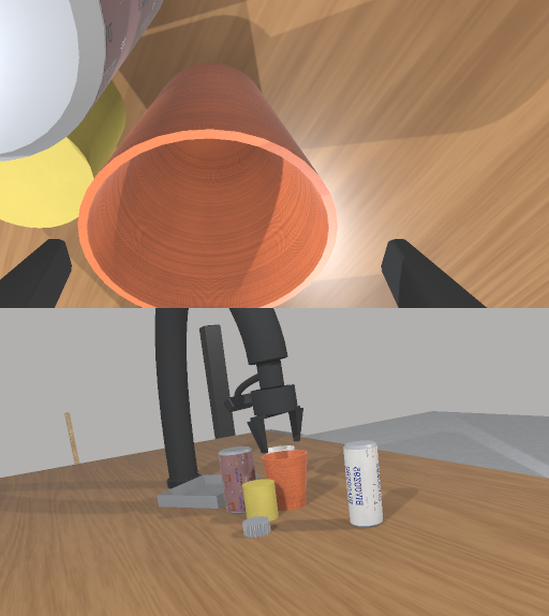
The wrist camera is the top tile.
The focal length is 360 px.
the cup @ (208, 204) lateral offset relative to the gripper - left by 9 millimetres
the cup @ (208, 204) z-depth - 195 millimetres
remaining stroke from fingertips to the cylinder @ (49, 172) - 48 millimetres
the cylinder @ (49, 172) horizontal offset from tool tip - left by 75 millimetres
